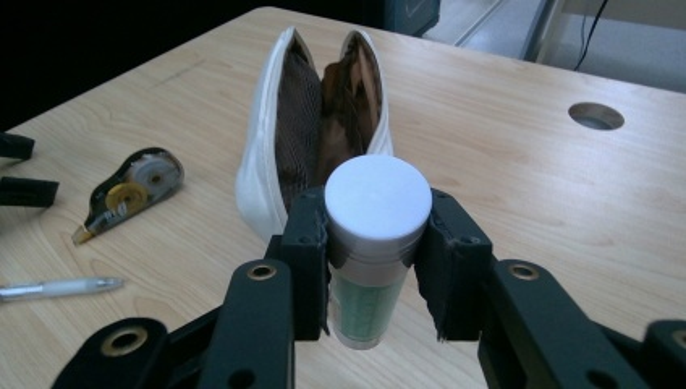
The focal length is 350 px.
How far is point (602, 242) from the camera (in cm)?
25.5
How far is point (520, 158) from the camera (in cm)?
32.2
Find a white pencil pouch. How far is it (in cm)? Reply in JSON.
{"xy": [317, 125], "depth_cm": 29.3}
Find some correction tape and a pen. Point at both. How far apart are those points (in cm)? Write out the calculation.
Correction tape: pixel (146, 180), depth ≈ 29.3 cm
Pen: pixel (70, 287), depth ≈ 24.9 cm
Gap across the image ≈ 8.4 cm
Depth gap = 29.3 - 24.9 = 4.4 cm
Total distance = √(gap across the image² + depth gap²) = √(8.4² + 4.4²) = 9.5 cm
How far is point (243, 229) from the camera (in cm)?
28.5
